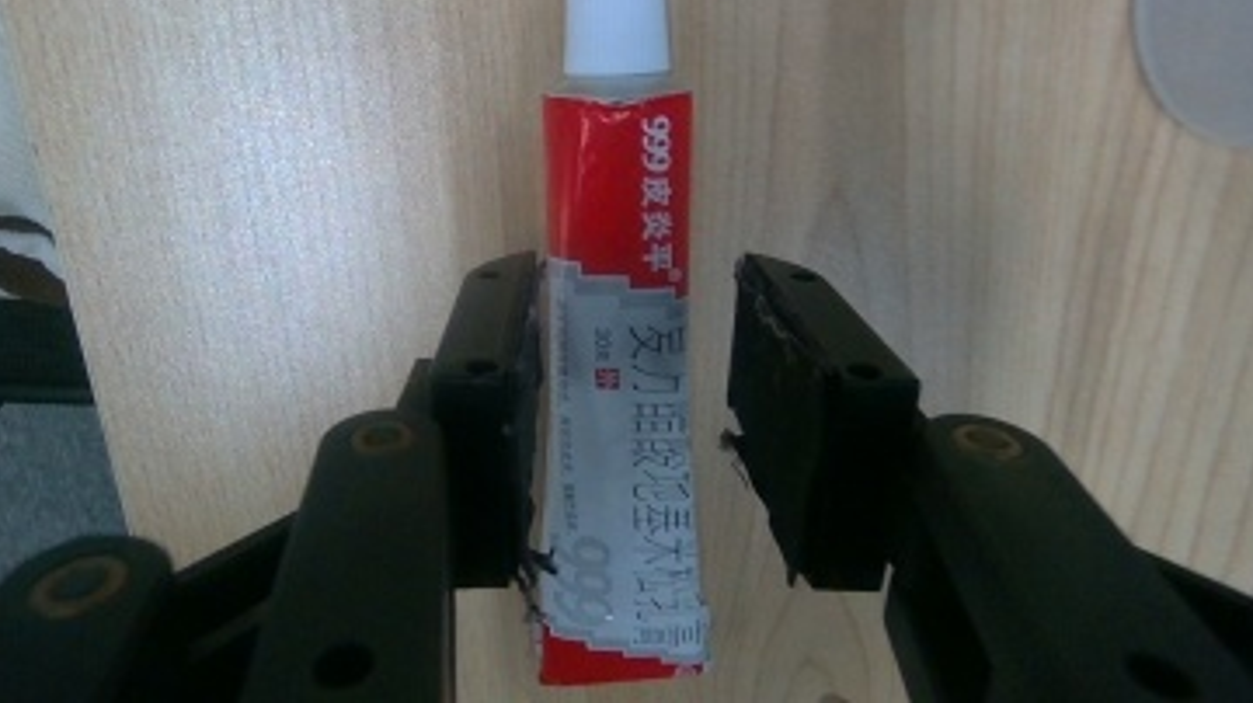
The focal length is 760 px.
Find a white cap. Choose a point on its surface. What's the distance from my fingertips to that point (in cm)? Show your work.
Where the fingertips would meet: at (622, 329), depth ≈ 11.2 cm
White cap: at (617, 33), depth ≈ 8.3 cm
Ahead = object depth - fingertip depth = 8.3 - 11.2 = -2.9 cm
Right of the fingertips ≈ -0.3 cm
Down from the fingertips ≈ -3.4 cm
Total distance = sqrt(ahead^2 + right^2 + down^2) = sqrt((-2.9)^2 + (-0.3)^2 + (-3.4)^2) = 4.5 cm
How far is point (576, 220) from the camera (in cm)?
8.8
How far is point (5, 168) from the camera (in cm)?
17.6
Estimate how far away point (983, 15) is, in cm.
12.2
